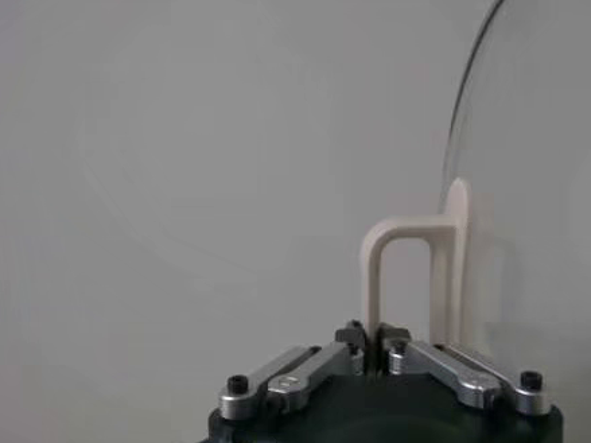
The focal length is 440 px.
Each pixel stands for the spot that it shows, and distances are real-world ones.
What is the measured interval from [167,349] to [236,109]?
354 mm

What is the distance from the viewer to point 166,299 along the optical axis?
63.1 centimetres

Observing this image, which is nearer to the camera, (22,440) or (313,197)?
(313,197)

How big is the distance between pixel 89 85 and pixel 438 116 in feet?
1.373

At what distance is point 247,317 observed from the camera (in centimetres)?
61.1

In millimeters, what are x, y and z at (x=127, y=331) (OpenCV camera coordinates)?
(-238, 158, 659)

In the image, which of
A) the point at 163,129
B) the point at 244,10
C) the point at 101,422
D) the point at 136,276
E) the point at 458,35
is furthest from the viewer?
the point at 101,422

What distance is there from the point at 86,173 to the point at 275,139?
256 millimetres

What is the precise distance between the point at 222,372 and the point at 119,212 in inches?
10.34

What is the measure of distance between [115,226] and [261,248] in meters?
0.201

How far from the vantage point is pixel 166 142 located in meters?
0.567

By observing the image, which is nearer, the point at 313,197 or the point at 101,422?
the point at 313,197

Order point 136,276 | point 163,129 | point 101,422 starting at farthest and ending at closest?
1. point 101,422
2. point 136,276
3. point 163,129

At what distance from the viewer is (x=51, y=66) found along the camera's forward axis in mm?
571

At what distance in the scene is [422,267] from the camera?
1.767 ft

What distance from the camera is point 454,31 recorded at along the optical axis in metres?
0.457

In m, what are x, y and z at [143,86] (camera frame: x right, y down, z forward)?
(-0.179, -0.160, 0.552)

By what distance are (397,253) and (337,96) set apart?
0.202 metres

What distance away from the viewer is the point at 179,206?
1.927 feet

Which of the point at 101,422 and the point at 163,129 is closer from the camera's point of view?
the point at 163,129

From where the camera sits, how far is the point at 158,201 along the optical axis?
59.2 centimetres

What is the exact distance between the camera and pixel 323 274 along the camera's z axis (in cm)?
56.8

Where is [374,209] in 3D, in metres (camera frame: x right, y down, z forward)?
(0.097, -0.014, 0.530)
